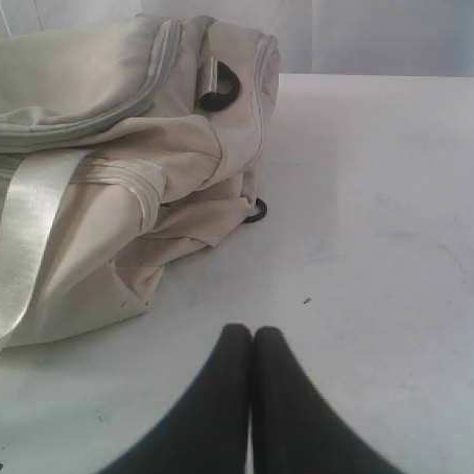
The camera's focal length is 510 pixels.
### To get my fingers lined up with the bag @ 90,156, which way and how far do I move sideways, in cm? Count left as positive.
+8.2

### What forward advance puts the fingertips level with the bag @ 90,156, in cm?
16.4

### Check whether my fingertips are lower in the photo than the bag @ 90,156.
yes

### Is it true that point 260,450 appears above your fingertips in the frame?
no

